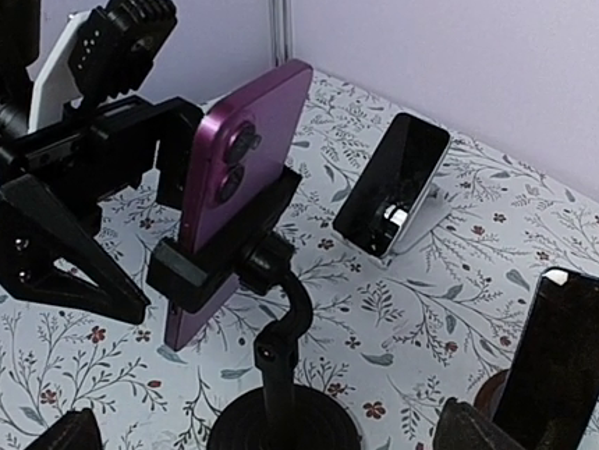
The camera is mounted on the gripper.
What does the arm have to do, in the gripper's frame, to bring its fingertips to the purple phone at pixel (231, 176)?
Left 1.1 centimetres; up 2.1 centimetres; forward 9.4 centimetres.
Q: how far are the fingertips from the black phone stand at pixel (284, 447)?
23.9 centimetres.
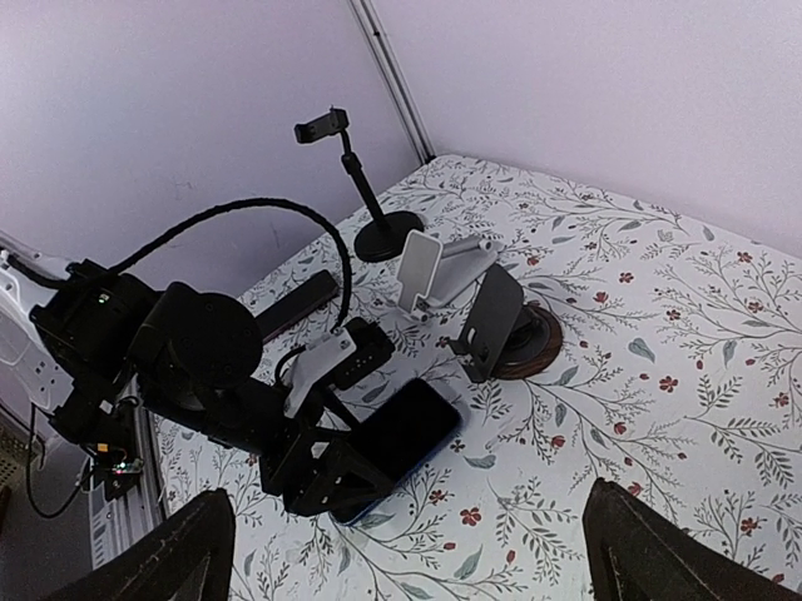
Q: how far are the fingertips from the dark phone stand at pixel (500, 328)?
29.3 centimetres.
